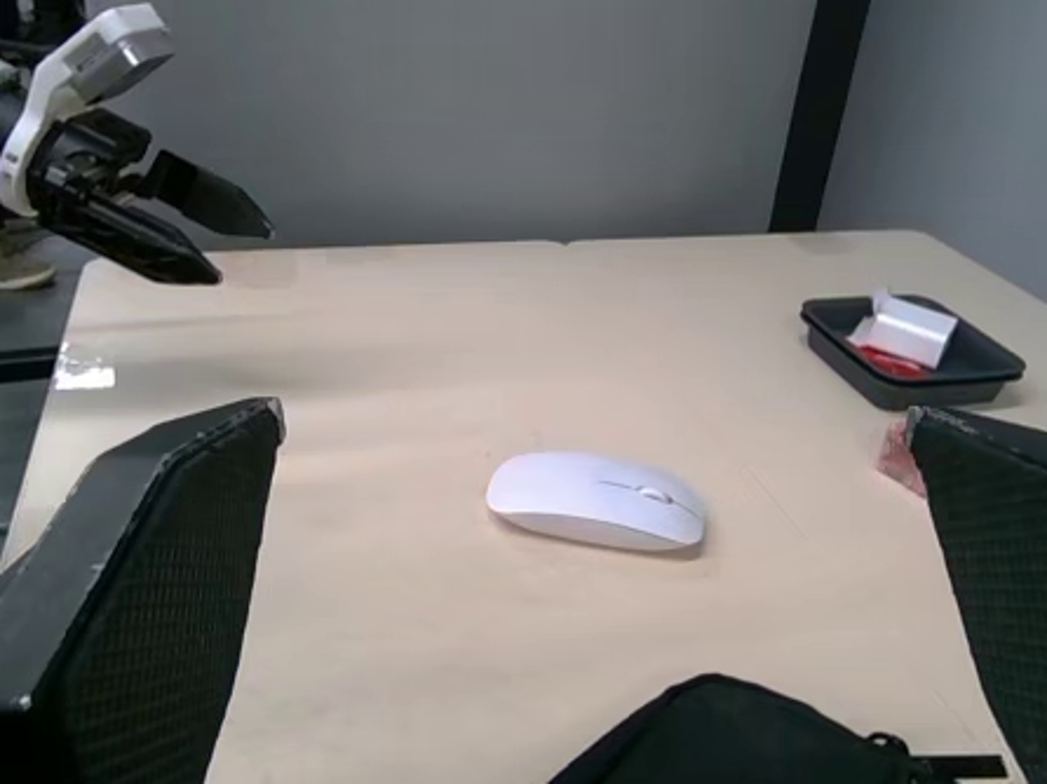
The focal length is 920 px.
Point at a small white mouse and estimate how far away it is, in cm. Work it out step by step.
Position in the image: (588, 498)
Edges: (491, 481), (704, 519)
Apparent span = √((704 − 491)² + (519 − 481)²) = 216 px
Actual span ≈ 11.1 cm
Depth = focal length × actual span / apparent span = 920 × 11.1 / 216 = 47.3 cm
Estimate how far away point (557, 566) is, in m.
0.440
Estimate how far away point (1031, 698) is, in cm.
7.9
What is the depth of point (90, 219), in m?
0.468
